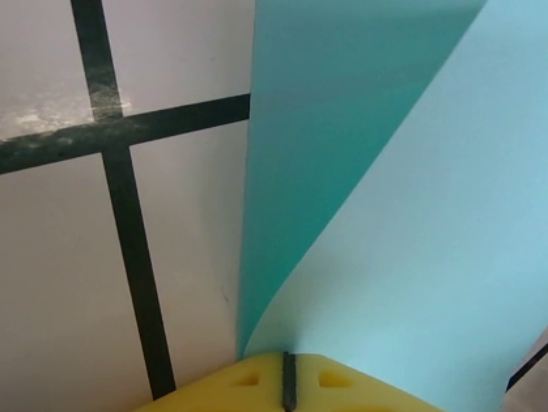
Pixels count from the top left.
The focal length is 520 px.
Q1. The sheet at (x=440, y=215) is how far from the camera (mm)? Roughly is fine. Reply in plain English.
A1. The camera is separated from the sheet at (x=440, y=215) by 110 millimetres.

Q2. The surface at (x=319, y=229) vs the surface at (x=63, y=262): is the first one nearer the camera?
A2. No.

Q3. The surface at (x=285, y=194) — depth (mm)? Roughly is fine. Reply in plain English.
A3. The distance between the camera and the surface at (x=285, y=194) comes out to 88 millimetres.

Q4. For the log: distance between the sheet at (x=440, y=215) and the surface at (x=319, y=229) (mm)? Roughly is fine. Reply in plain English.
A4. The surface at (x=319, y=229) lies at a distance from the sheet at (x=440, y=215) of about 31 millimetres.

